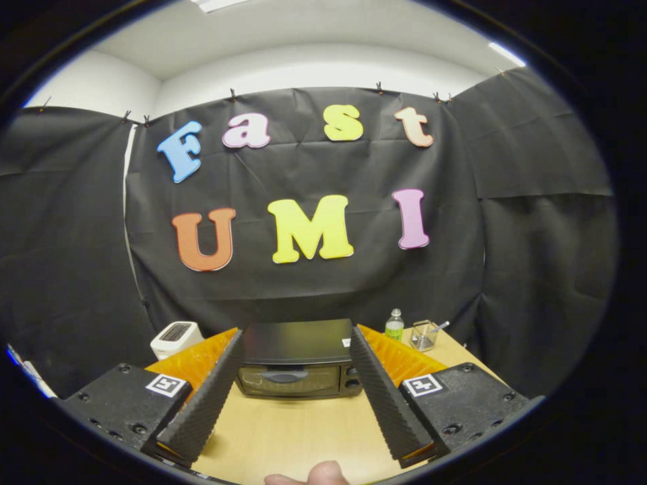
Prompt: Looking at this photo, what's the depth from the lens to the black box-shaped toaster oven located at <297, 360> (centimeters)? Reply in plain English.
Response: From where the picture was taken, the black box-shaped toaster oven located at <297, 360> is about 44.3 cm away.

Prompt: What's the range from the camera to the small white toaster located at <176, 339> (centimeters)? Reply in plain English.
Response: From the lens, the small white toaster located at <176, 339> is about 53.2 cm away.

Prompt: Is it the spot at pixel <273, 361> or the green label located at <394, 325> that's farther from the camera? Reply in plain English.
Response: Of the two, the spot at pixel <273, 361> and the green label located at <394, 325>, the farther is the green label located at <394, 325>.

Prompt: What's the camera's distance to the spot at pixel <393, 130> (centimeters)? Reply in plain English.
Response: Looking through the camera, the spot at pixel <393, 130> is about 95.1 cm away.

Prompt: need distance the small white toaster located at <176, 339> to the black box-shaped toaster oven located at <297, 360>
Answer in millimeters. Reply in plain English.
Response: From the small white toaster located at <176, 339> to the black box-shaped toaster oven located at <297, 360> it is 443 mm.

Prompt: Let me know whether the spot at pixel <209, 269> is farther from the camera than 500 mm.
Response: yep

